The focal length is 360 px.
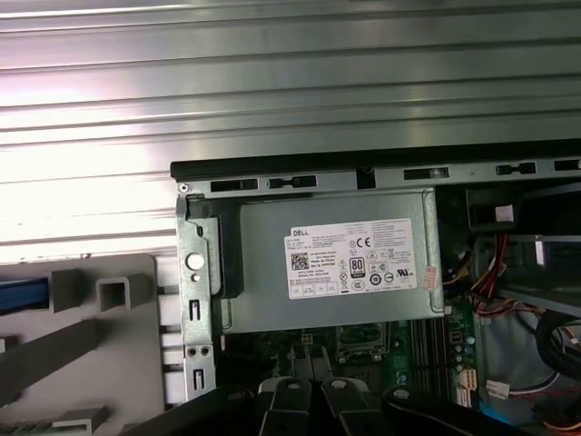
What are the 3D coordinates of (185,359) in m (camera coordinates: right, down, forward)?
(-0.057, 0.074, 0.194)

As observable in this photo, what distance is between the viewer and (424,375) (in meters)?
0.35

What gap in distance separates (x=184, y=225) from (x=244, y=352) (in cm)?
19.4

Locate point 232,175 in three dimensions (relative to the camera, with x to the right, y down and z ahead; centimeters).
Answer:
(-3.3, -2.7, 20.6)

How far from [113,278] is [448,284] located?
318 millimetres

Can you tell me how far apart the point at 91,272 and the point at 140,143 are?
0.464ft

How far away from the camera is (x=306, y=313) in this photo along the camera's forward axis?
0.21 m

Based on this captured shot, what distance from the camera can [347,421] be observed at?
0.09 meters

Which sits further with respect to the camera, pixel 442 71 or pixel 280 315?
pixel 442 71

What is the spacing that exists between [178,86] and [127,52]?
67 mm

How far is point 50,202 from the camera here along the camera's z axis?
0.37m

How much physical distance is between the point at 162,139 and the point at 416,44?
0.29m

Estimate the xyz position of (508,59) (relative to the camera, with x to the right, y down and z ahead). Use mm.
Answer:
(241, -180, 391)

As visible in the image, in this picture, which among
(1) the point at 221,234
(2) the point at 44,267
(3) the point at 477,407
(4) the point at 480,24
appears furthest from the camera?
(4) the point at 480,24

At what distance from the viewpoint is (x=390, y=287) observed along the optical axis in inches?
8.50

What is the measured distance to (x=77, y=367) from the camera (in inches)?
14.11

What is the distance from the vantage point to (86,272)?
36.4 cm

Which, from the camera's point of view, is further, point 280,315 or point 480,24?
point 480,24

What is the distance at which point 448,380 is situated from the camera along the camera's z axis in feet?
1.15

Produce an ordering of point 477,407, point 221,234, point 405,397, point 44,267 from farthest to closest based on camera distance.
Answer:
1. point 44,267
2. point 477,407
3. point 221,234
4. point 405,397

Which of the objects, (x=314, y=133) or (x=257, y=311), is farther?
(x=314, y=133)

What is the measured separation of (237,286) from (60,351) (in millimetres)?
201

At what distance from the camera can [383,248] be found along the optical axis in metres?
0.22
